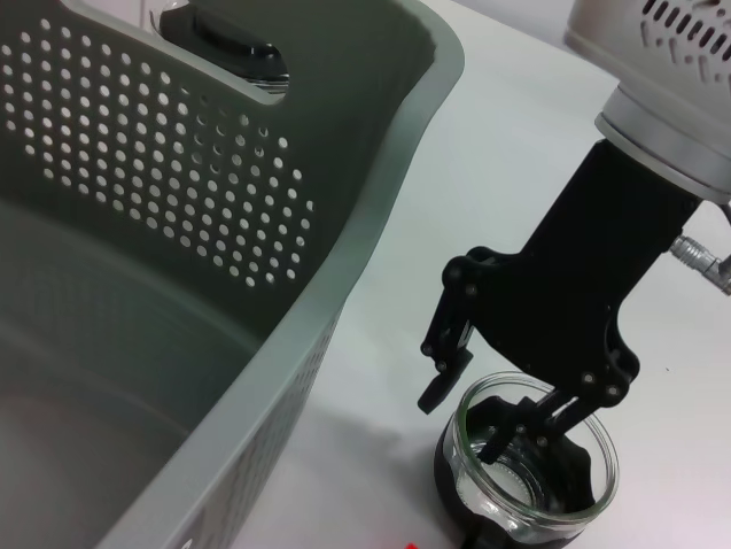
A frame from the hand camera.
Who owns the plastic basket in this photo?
Can't tell from the photo.
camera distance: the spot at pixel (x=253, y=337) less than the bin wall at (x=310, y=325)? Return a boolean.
False
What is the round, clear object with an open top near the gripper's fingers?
It is a glass jar.
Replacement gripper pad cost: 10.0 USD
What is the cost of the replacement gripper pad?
10.0 USD
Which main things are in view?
Basket, glass jar, robot gripper, white surface
